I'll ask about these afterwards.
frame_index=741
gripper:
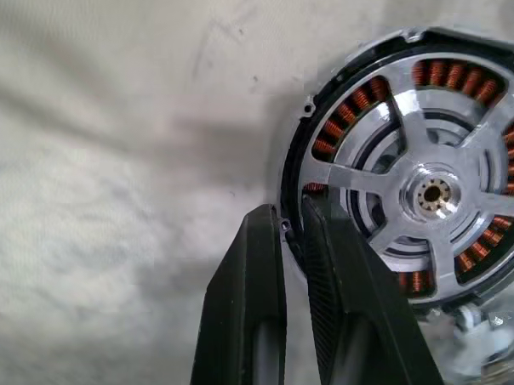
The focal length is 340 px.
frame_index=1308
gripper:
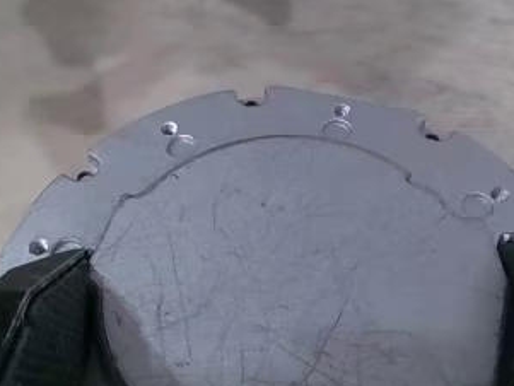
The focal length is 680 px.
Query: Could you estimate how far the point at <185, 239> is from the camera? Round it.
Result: roughly 4 inches
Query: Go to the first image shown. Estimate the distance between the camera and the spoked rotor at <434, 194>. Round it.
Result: roughly 4 inches
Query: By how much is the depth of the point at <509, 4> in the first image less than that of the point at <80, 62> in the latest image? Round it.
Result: 3 inches
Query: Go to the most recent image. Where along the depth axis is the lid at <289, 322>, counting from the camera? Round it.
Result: roughly 4 inches
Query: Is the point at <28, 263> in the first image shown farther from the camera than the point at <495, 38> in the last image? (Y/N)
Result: N
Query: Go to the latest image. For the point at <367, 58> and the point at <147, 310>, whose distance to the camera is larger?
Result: the point at <367, 58>
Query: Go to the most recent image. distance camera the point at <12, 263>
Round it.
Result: roughly 4 inches
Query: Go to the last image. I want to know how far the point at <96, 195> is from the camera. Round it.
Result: roughly 4 inches
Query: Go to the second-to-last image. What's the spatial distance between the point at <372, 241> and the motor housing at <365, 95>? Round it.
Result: roughly 2 inches
